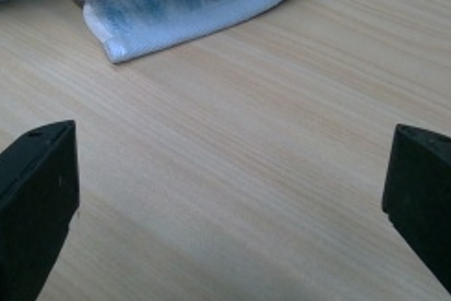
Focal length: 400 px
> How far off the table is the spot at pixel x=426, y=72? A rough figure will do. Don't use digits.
zero centimetres
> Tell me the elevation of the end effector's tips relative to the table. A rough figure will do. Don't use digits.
four centimetres
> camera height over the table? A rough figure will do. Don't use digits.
thirteen centimetres
